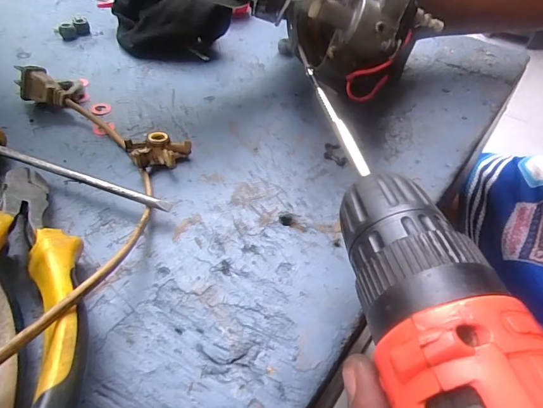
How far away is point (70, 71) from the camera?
330 mm

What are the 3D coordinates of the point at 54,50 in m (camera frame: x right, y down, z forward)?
(-0.205, -0.145, 0.361)

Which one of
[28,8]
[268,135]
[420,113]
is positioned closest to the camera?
[268,135]

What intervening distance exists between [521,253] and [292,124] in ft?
0.964

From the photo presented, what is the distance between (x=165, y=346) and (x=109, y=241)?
70mm

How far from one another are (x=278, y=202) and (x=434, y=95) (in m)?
0.196

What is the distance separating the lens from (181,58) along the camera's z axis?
355 millimetres

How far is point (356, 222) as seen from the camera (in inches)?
5.81

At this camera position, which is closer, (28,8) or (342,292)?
(342,292)

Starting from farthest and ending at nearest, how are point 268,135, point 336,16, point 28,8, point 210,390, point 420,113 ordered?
point 28,8
point 420,113
point 268,135
point 336,16
point 210,390

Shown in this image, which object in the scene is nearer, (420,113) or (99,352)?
(99,352)

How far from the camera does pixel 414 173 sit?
0.258 meters

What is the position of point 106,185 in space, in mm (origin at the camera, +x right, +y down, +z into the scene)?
(-93, -10, 214)

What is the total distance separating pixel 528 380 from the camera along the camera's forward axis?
9.2cm

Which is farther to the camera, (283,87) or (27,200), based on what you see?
(283,87)

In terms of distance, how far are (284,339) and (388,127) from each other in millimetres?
195

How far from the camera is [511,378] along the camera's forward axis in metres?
0.092

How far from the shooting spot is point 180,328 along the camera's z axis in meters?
0.171

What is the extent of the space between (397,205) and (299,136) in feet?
0.501

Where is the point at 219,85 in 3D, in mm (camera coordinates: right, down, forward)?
(-45, -103, 329)

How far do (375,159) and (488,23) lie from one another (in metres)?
0.198

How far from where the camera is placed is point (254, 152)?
0.266 meters

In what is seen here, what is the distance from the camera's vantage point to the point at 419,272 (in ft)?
0.387
